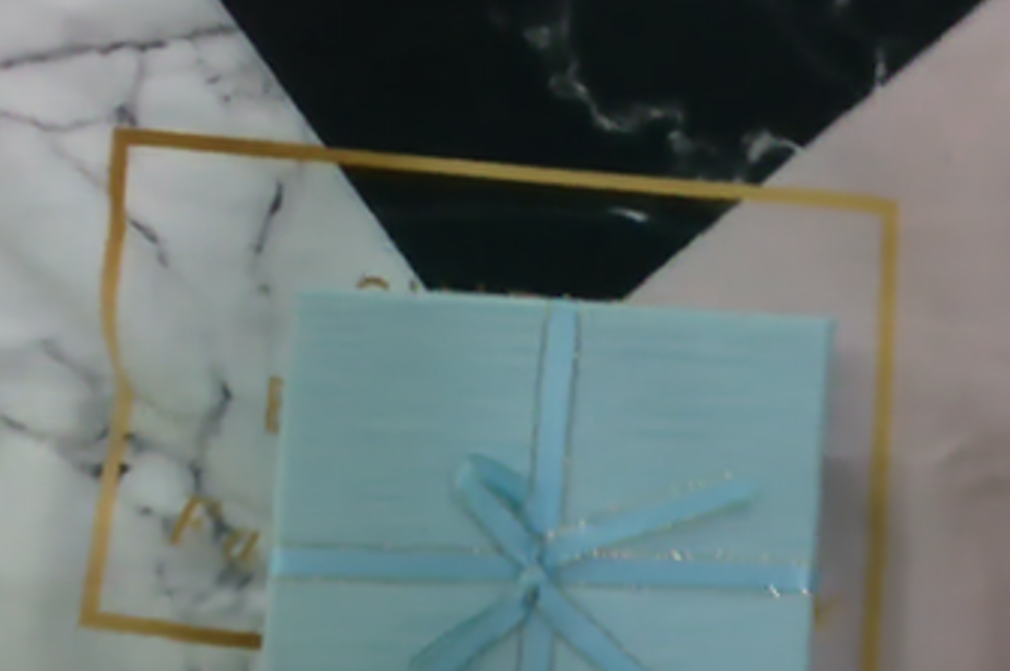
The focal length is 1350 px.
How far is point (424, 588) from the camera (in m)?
0.37
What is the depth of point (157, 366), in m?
0.44
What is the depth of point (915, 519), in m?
0.44
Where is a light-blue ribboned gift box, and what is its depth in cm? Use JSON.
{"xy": [552, 450], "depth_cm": 37.5}
